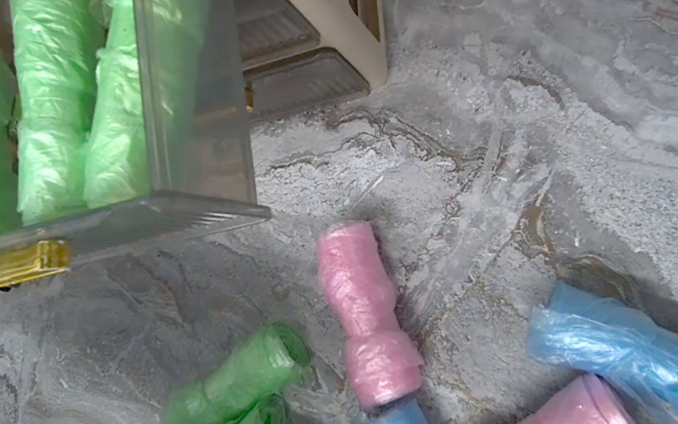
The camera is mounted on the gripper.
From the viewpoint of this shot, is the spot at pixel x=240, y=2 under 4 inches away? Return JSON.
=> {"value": false}
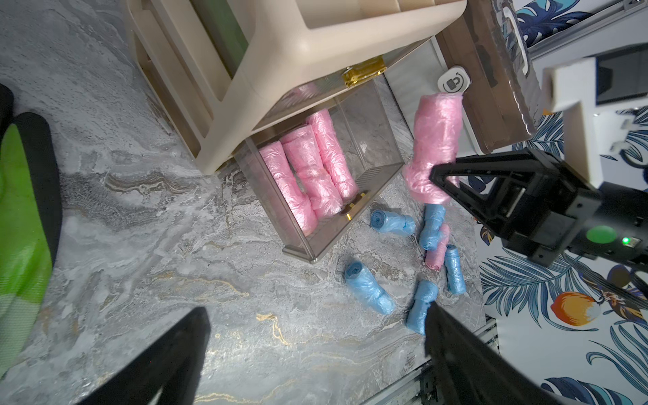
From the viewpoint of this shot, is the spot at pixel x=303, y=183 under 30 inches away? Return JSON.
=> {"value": true}
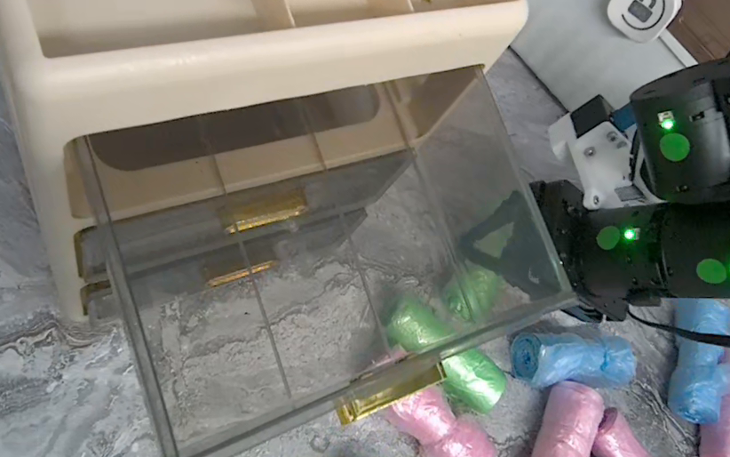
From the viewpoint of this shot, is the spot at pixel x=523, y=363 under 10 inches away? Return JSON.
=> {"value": false}
